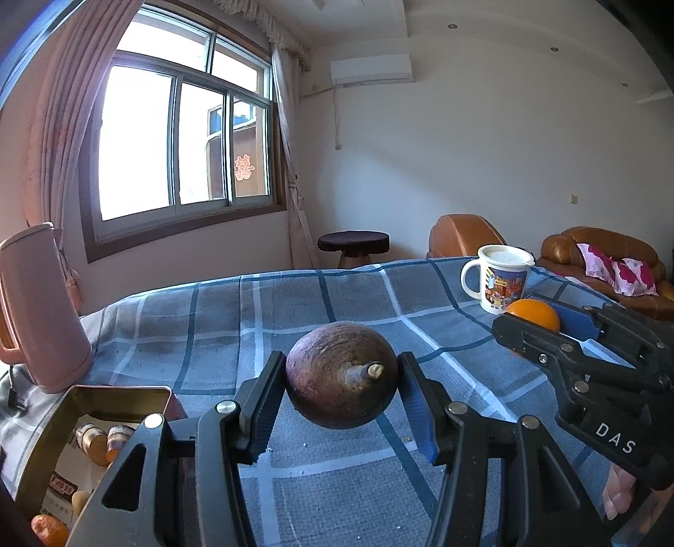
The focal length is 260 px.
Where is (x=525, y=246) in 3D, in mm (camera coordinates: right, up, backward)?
(1891, 441, -2105)

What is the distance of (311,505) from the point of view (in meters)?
0.126

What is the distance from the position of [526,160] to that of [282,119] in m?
2.372

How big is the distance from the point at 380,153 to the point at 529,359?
2546 mm

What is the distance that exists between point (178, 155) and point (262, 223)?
0.969 m

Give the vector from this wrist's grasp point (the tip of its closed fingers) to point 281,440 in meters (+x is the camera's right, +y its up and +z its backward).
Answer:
(-0.047, -0.088, -0.051)

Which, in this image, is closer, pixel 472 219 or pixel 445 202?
pixel 472 219

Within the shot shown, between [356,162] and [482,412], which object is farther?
[356,162]

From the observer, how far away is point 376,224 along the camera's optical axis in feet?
8.242

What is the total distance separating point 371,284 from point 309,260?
217.8cm

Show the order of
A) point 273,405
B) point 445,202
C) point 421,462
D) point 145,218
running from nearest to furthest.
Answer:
point 273,405
point 421,462
point 145,218
point 445,202

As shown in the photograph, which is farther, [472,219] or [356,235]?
[356,235]

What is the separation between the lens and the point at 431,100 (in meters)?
1.872

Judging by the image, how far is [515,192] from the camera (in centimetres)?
196.0

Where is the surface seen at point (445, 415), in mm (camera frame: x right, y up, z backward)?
(35, -41, -73)

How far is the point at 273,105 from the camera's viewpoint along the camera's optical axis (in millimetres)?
1908

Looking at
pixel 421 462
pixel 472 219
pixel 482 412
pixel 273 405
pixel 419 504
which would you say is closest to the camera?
pixel 273 405

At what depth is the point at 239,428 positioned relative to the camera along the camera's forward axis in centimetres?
7.0

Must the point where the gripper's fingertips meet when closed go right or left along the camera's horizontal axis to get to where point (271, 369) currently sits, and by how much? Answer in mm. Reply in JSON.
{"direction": "left", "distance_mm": 27}

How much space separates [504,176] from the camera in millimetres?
1944

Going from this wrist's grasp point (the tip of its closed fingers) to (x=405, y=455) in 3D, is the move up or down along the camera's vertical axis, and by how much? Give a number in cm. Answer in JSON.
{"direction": "down", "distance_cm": 9.1}

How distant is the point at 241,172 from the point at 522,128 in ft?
8.777

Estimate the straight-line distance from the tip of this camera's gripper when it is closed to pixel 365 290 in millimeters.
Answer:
283

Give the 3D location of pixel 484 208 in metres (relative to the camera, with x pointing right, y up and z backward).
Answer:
(1.398, 0.791, -2.125)

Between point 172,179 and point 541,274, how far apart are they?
1650 millimetres

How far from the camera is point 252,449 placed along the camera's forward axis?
0.065m

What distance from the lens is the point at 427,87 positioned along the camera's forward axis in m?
1.827
